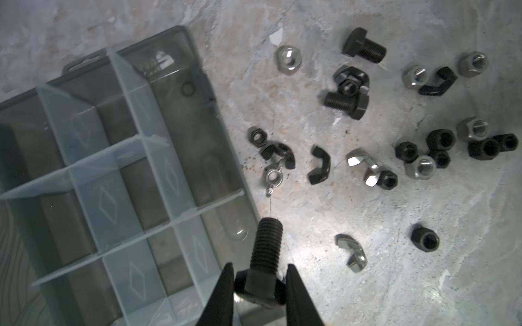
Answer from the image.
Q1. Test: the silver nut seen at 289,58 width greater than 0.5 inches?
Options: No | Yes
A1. Yes

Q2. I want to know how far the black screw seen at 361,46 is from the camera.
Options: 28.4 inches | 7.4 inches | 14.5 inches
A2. 7.4 inches

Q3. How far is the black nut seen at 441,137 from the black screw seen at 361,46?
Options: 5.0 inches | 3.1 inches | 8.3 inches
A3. 5.0 inches

